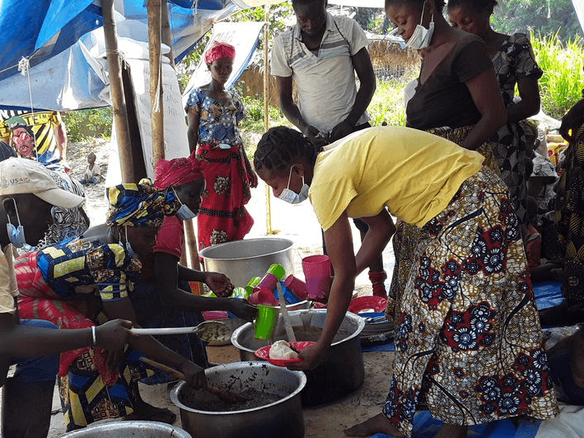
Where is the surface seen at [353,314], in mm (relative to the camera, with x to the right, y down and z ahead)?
(319, 496, 3258)

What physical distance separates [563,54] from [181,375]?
10.9 m

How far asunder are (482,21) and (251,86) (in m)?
11.8

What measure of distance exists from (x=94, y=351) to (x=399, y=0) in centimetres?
193

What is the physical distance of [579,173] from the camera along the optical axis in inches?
133

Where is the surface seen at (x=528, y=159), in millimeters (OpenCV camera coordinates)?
(1358, -340, 3732)

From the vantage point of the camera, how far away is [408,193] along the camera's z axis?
2.12 meters

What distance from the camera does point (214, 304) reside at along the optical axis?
9.82 feet

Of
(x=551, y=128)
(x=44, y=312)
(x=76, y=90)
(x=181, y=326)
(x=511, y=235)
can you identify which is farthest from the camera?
(x=551, y=128)

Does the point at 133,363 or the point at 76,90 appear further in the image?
the point at 76,90

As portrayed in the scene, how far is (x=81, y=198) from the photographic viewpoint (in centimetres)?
238

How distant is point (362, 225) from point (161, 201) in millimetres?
1823

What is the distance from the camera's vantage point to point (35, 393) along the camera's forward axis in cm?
250

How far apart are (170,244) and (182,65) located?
380 inches

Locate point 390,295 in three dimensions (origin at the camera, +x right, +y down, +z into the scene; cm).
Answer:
(45, 35, 288)

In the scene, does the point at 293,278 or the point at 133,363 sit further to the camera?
the point at 293,278

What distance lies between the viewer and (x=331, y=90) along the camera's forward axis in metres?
4.20

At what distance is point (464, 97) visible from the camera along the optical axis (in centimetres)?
282

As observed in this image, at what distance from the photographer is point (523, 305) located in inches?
85.4

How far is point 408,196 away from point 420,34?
2.70ft

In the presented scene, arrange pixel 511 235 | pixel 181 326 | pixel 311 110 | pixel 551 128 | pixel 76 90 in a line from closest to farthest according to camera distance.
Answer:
pixel 511 235 < pixel 181 326 < pixel 311 110 < pixel 76 90 < pixel 551 128

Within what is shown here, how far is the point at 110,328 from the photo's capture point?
218cm

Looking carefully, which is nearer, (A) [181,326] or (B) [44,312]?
(B) [44,312]
